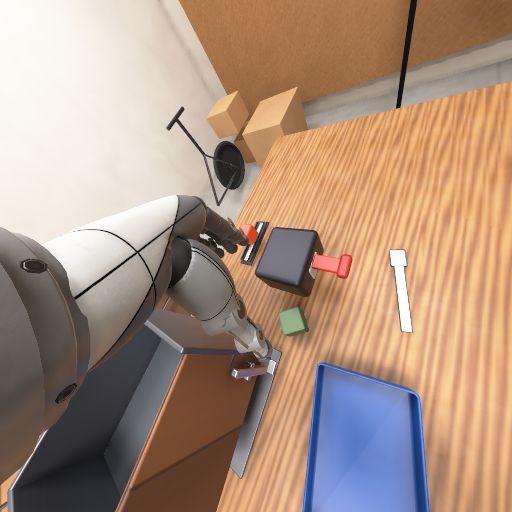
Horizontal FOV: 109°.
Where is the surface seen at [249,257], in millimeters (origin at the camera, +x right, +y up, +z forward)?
(-23, -5, 635)

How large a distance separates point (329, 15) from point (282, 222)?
6.265ft

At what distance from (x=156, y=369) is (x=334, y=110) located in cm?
264.7

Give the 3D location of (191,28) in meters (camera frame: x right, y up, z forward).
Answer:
(-0.654, 2.305, 1.823)

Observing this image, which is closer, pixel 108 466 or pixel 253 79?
pixel 108 466

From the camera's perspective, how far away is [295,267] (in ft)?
1.248

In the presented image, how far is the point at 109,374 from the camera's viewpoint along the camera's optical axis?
299 millimetres

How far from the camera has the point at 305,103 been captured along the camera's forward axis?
204.1 cm

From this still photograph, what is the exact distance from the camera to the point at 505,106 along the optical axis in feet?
1.541

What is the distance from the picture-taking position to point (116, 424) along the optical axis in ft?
1.055

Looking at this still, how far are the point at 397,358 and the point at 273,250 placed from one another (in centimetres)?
33.0

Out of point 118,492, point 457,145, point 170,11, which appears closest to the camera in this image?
point 118,492

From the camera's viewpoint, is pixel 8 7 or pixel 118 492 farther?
pixel 8 7

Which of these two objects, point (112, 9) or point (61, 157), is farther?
point (112, 9)

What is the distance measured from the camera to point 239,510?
36.7 cm

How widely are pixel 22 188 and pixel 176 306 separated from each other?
4.445 ft

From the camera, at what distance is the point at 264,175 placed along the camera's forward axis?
32.14 inches

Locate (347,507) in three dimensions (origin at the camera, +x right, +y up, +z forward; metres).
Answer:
(0.154, -0.423, 0.303)

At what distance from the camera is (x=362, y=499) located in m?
0.299

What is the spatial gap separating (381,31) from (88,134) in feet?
7.959

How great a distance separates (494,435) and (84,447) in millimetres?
636

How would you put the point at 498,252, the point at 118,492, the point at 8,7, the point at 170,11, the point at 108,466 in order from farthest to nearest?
the point at 170,11 > the point at 8,7 > the point at 498,252 > the point at 108,466 > the point at 118,492

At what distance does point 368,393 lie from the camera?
35.0 centimetres
